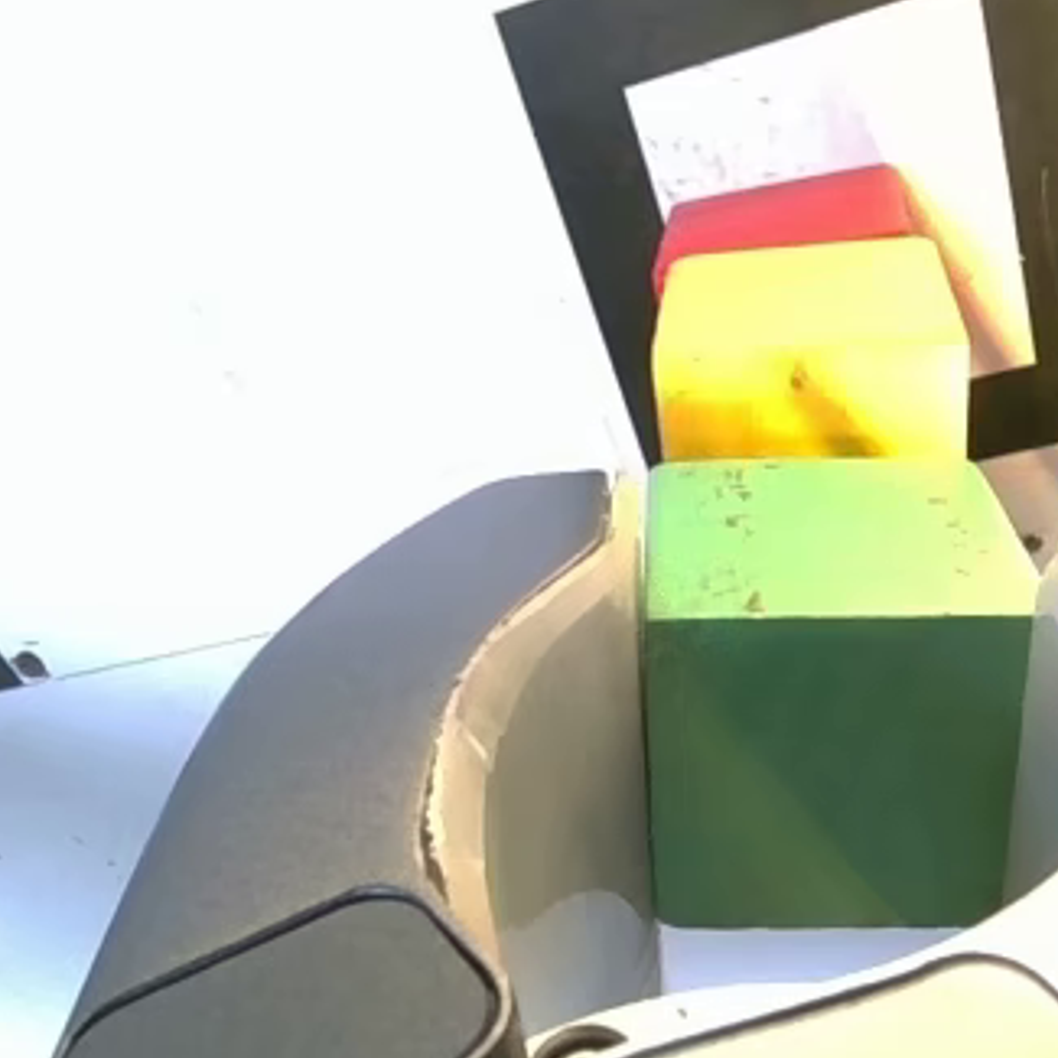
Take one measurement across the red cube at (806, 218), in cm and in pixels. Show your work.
Actual size ~ 4.4 cm
Edge pixels: (660, 252), (910, 194)
Size in the image = sqrt((910 - 660)**2 + (252 - 194)**2) = 257 px
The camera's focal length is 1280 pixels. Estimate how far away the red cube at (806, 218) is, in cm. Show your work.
Distance = focal length * actual size / size in the image = 1280 * 4.4 / 257 = 21.9 cm
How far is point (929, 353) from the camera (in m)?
0.159
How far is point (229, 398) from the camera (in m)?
0.265
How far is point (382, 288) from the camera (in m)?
0.249
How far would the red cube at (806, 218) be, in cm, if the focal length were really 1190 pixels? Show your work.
Distance = focal length * actual size / size in the image = 1190 * 4.4 / 257 = 20.4 cm
